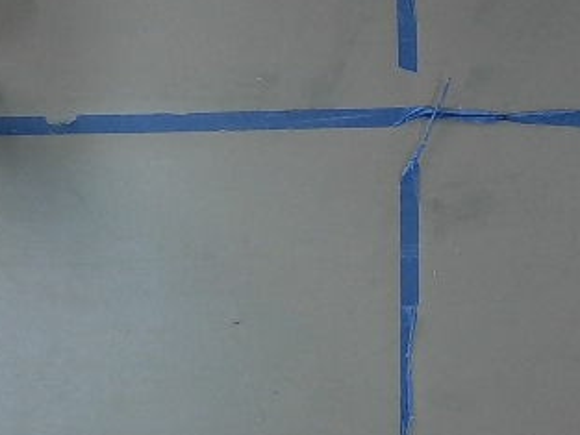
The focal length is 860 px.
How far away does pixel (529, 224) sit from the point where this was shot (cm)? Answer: 44.5
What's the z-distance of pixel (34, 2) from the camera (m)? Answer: 0.433
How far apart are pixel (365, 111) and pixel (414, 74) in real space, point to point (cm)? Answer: 3.1
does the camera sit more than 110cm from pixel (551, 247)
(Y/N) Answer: N
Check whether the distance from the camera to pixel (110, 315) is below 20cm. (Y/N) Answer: N
